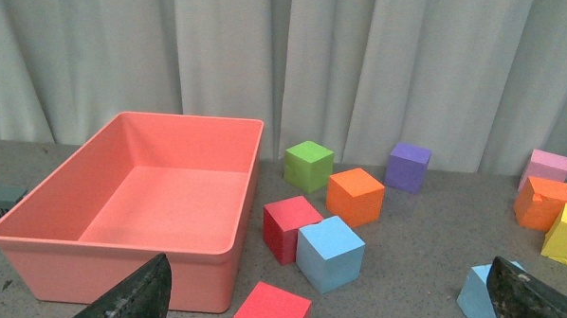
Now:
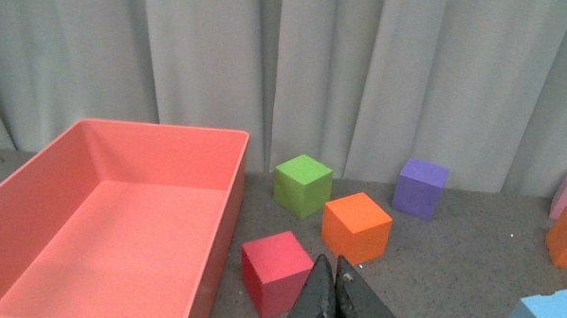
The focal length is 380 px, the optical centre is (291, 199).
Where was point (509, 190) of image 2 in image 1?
[485, 170]
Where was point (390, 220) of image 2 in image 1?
[383, 187]
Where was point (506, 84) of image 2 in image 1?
[476, 78]
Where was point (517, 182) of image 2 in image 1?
[491, 163]
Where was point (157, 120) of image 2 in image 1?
[183, 114]
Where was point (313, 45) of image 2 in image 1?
[315, 48]
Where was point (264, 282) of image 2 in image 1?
[284, 230]
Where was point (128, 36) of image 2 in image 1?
[159, 42]
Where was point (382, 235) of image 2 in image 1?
[377, 200]
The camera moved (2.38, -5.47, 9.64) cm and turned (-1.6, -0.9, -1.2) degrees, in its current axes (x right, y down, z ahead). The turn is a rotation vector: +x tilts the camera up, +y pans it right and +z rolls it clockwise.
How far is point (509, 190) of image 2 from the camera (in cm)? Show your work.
Same point in image 1: (485, 170)
Lens distortion: small
Without the rotation = (485, 170) rotated by (1.6, 0.9, 1.2) degrees = (494, 163)
Parallax in y = 163 − 190 = -27 px
Pixels from centre = 163 − 199 = -36 px
Depth = (focal length × move down − pixels from centre × move ahead) ÷ parallax = (380 × (-5.47) − (-36) × 9.64) ÷ (-27) = (-2078.6 − (-347.04)) ÷ (-27) = -1731.56 ÷ (-27) = 64.1 cm
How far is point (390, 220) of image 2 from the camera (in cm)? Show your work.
Same point in image 1: (383, 187)
Lens distortion: small
Without the rotation = (383, 187) rotated by (1.6, 0.9, 1.2) degrees = (390, 178)
Parallax in y = 178 − 220 = -42 px
Pixels from centre = 178 − 199 = -21 px
Depth = (focal length × move down − pixels from centre × move ahead) ÷ parallax = (380 × (-5.47) − (-21) × 9.64) ÷ (-42) = (-2078.6 − (-202.44)) ÷ (-42) = -1876.16 ÷ (-42) = 44.7 cm
